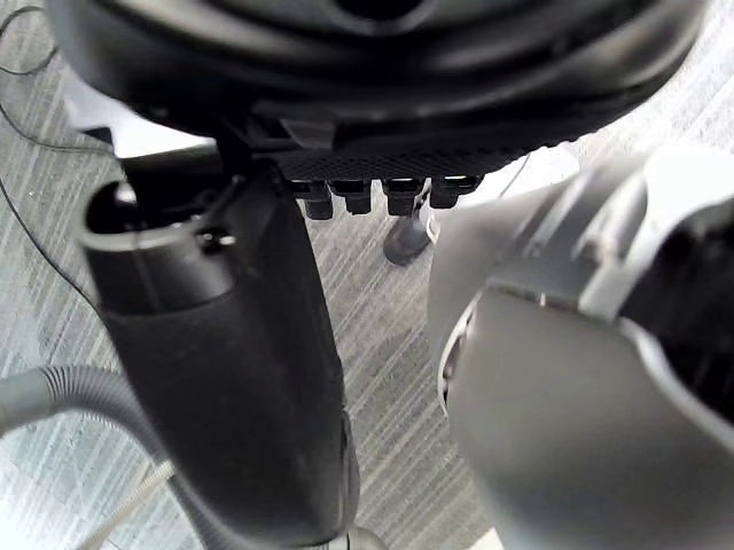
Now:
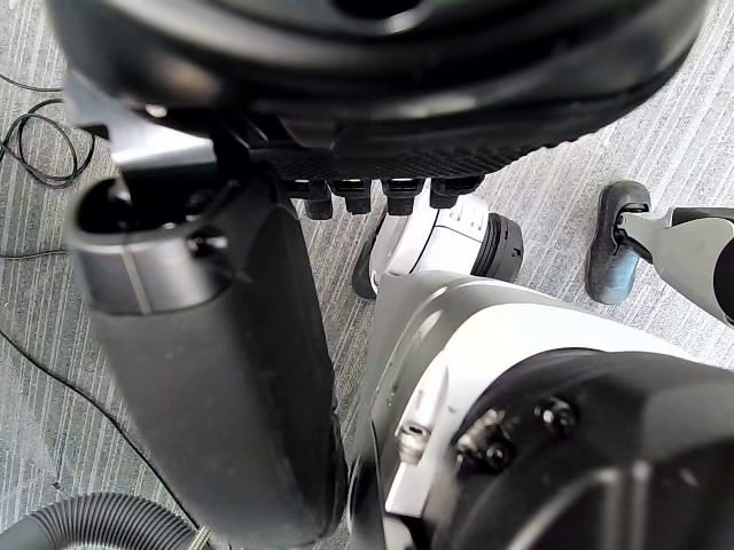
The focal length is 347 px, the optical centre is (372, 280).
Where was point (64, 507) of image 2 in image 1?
[72, 371]
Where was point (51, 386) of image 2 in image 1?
[57, 285]
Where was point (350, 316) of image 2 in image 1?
[372, 279]
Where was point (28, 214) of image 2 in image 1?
hidden
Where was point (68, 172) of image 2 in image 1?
hidden
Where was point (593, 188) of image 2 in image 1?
hidden
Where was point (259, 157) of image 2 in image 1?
on the gripper
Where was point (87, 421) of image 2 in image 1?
[86, 327]
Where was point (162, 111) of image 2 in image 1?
moved
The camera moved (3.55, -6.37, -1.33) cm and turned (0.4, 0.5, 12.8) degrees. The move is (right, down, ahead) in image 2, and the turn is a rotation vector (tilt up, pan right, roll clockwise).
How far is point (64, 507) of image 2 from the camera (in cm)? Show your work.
Match in image 1: (72, 371)
Lens distortion: small
Without the rotation = (72, 371) rotated by (-0.4, -0.5, -12.8) degrees = (94, 439)
Disparity in y = 439 - 507 = -68 px
Pixels from centre = 439 - 280 = 159 px
Depth = (focal length × move down - pixels from centre × move ahead) / disparity = (347 × (-6.37) - 159 × (-1.33)) / (-68) = (-2210.39 - (-211.47)) / (-68) = -1998.92 / (-68) = 29.4 cm
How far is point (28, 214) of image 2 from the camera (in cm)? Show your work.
Match in image 1: hidden, so can't triangulate
Depth ≈ 65.0 cm
